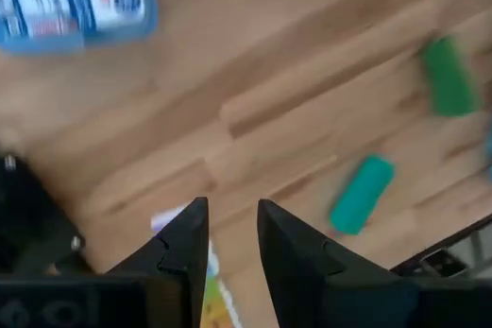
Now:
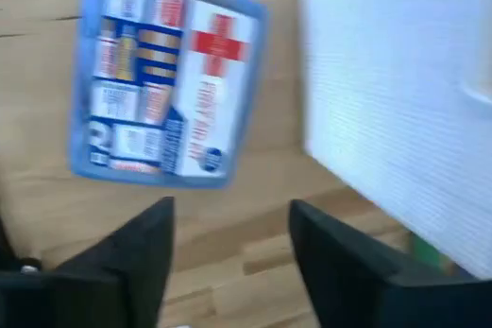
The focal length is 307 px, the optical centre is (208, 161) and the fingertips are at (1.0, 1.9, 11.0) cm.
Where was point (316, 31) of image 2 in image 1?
out of view
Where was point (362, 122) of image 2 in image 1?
out of view
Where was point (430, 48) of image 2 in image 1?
out of view
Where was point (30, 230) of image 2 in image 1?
out of view
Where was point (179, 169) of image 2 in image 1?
[98, 20]
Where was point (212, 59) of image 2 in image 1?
out of view
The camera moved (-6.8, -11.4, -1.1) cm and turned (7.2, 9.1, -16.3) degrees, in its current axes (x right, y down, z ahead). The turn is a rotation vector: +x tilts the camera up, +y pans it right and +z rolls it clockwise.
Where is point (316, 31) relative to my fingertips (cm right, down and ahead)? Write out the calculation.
Match in image 1: out of view, so can't triangulate
Estimated depth ≈ 25.9 cm
Right of the camera ≈ 9.2 cm
Down from the camera ≈ -11.1 cm
From the fingertips = (right, down, depth) - fingertips = (9.2, -11.1, 25.9) - (1.0, 1.9, 11.0) = (8.2, -13.0, 14.9) cm
Between the fingers? no
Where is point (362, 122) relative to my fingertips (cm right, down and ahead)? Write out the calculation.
Match in image 1: out of view, so can't triangulate
Estimated depth ≈ 21.0 cm
Right of the camera = (x - centre x) * depth / focal length = (362 - 208) * 21.0 / 307 = 10.5 cm
Down from the camera = (y - centre y) * depth / focal length = (122 - 161) * 21.0 / 307 = -2.7 cm
From the fingertips = (right, down, depth) - fingertips = (10.5, -2.7, 21.0) - (1.0, 1.9, 11.0) = (9.5, -4.6, 10.0) cm
Between the fingers? no
